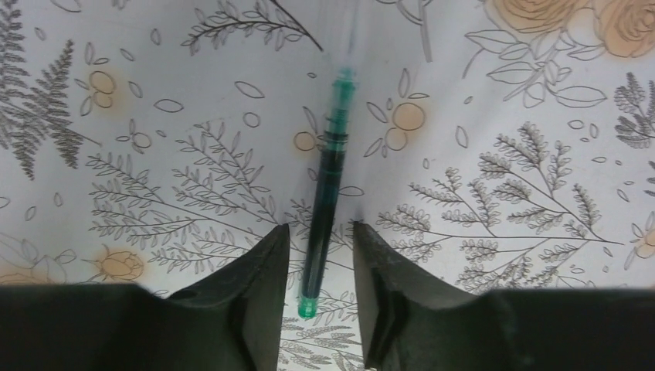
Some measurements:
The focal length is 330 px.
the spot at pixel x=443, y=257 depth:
16 centimetres
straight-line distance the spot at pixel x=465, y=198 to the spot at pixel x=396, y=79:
6 centimetres
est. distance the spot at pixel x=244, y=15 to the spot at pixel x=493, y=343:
12 centimetres
